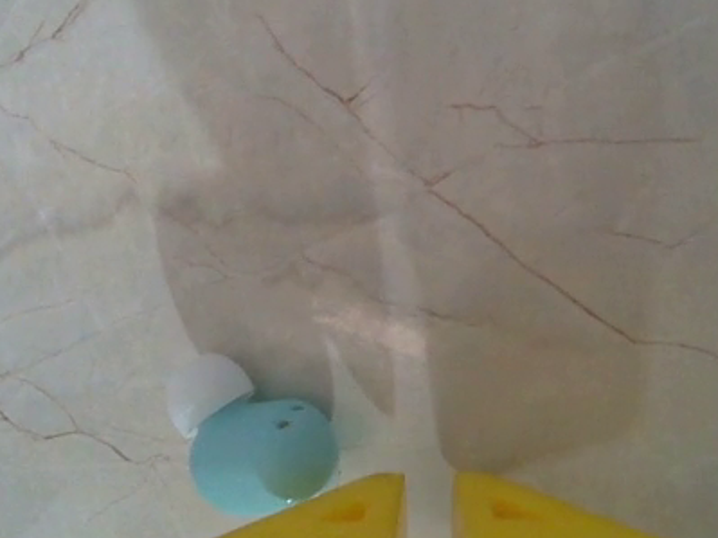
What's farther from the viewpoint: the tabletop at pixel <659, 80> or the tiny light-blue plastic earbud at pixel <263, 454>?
That's the tiny light-blue plastic earbud.
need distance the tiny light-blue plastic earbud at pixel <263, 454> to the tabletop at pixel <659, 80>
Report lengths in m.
0.068 m
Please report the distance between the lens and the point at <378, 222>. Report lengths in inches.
Depth: 3.6 in.
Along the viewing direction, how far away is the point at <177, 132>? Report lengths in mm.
Approximately 101 mm.
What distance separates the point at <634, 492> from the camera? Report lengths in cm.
Depth: 8.5 cm.
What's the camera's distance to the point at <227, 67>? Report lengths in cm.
I'd say 9.4 cm.
